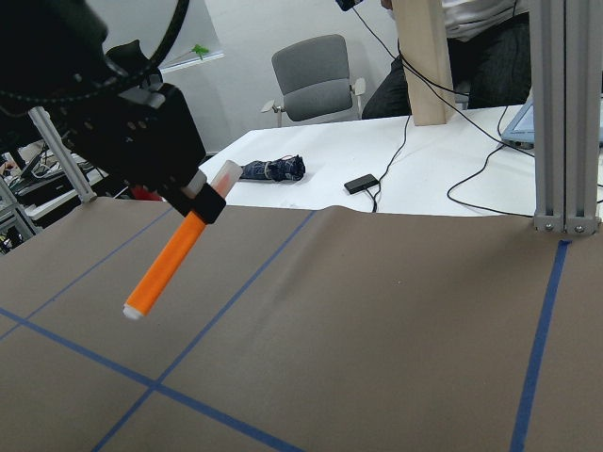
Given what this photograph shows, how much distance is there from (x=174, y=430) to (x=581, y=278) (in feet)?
1.561

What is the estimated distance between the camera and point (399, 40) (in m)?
1.144

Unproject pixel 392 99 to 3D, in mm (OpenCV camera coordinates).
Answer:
(303, -419, 1454)

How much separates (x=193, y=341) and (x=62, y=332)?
27.5 centimetres

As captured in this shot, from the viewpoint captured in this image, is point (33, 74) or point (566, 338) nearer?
point (33, 74)

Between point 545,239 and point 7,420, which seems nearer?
point 545,239

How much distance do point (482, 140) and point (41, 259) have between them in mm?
1081

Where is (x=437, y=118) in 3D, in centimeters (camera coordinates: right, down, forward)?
(37.9, -29.6, 121.2)

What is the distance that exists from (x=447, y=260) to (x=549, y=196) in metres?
0.143

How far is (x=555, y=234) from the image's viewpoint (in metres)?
0.541

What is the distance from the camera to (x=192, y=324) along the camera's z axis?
0.623 meters

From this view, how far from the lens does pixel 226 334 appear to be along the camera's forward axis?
0.581 meters

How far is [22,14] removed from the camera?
0.699 feet

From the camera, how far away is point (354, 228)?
0.704 m

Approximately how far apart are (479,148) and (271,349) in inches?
29.66

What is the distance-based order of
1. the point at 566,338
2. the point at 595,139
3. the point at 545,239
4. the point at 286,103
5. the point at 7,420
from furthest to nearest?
the point at 286,103
the point at 7,420
the point at 545,239
the point at 595,139
the point at 566,338

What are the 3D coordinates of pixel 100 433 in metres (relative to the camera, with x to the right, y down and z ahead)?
(-0.234, 0.244, 0.505)

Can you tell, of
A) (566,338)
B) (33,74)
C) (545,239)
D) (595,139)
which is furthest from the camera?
(545,239)

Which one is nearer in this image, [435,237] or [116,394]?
[116,394]

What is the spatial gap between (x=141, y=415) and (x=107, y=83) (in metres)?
0.411

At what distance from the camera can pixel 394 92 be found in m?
1.462

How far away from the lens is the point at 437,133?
46.21 inches

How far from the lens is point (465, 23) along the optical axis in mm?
1382
